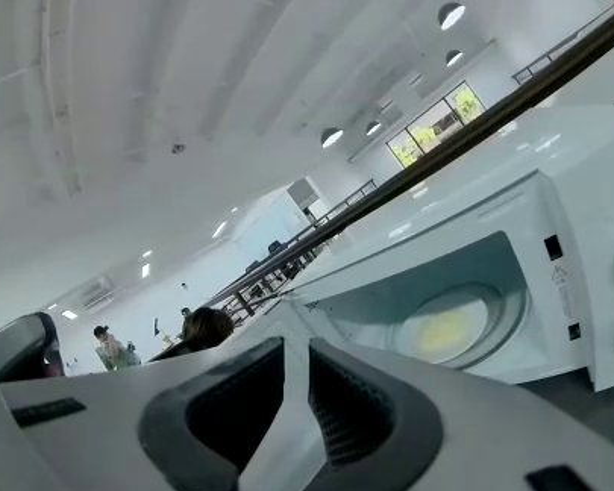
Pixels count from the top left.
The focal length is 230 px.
Quick one: the spot at <143, 55> nearer the lens than the spot at <390, 268>?
Answer: No.
Please tell me the depth of the spot at <131, 41> as seen from the camera. Answer in metres. Leave out the unit.
Answer: 1.55
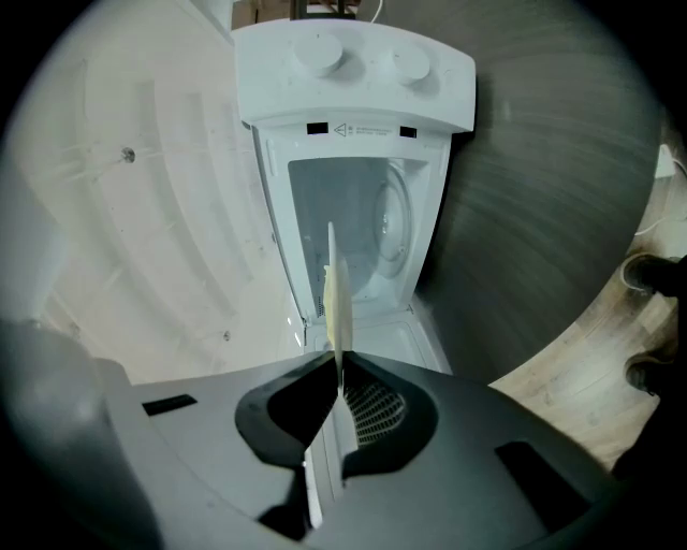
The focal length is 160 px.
Quick one: the spot at <248, 228> nearer the lens than the spot at <432, 152>?
Answer: No.
Please tell me the depth of the spot at <198, 245> as seen from the camera. Answer in metres. Leave out the unit.
Answer: 2.91
